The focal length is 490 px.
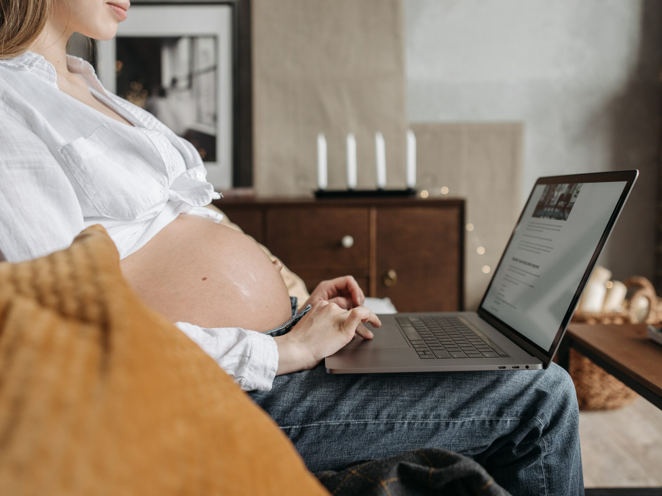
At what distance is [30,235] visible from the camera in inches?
23.0

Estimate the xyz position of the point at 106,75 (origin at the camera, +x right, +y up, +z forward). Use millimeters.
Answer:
(-988, 762, 2171)

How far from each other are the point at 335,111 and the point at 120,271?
1.85 m

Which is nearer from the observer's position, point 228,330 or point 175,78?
point 228,330

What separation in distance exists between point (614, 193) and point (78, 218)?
0.70 meters

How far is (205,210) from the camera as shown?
35.9 inches

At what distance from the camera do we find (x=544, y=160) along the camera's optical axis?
2.39 m

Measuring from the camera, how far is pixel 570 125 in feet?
7.77

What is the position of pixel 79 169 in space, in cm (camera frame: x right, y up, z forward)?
(-33, 10, 65)

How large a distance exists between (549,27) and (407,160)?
3.28ft

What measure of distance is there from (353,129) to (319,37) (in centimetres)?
41

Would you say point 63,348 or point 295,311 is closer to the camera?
point 63,348

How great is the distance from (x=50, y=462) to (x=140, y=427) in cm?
4

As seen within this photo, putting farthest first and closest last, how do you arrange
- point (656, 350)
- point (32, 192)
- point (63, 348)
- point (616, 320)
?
point (616, 320) > point (656, 350) > point (32, 192) > point (63, 348)

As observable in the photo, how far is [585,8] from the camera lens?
2298 mm

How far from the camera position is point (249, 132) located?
2277 mm

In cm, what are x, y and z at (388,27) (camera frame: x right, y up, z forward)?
(24, 93, 205)

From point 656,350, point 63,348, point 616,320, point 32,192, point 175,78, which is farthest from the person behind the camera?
point 175,78

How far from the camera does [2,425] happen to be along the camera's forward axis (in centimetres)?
25

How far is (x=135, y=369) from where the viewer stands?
0.93ft

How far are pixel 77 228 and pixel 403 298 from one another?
1413mm

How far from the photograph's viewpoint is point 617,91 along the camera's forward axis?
7.72 ft

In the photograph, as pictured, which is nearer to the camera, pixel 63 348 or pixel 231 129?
pixel 63 348
